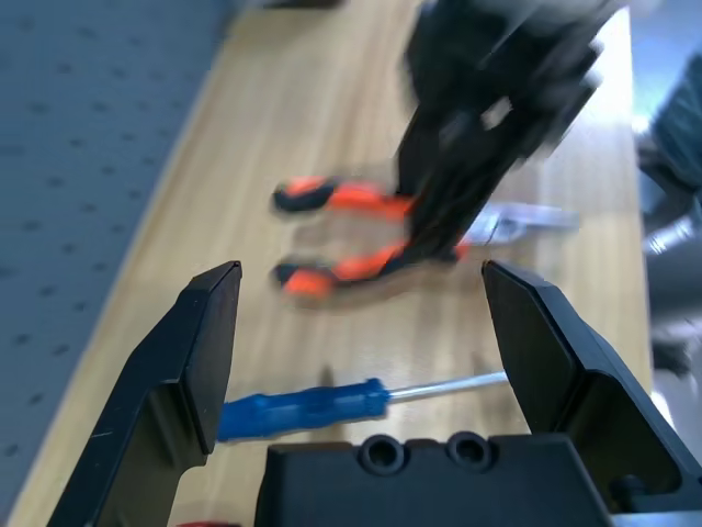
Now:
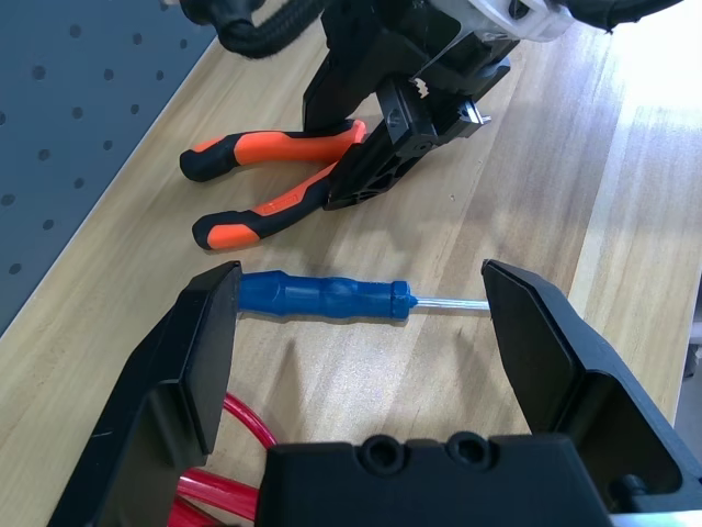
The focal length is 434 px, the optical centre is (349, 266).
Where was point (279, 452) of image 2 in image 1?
on the gripper
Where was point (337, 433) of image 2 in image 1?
out of view
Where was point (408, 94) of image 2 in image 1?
moved
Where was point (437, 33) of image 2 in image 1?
moved
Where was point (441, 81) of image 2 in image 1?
moved
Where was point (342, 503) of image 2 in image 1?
on the gripper
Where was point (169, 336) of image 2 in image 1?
on the gripper
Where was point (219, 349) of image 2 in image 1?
on the gripper
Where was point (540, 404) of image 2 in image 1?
on the gripper
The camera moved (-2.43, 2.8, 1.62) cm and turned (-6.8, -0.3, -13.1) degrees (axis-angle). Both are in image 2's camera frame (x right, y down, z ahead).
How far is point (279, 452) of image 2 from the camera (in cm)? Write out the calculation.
In image 1: it moves with the camera, so can't triangulate
Depth by eye ≈ 6.1 cm
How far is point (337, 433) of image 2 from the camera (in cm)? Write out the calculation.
In image 1: out of view, so can't triangulate
Depth by eye ≈ 18.7 cm
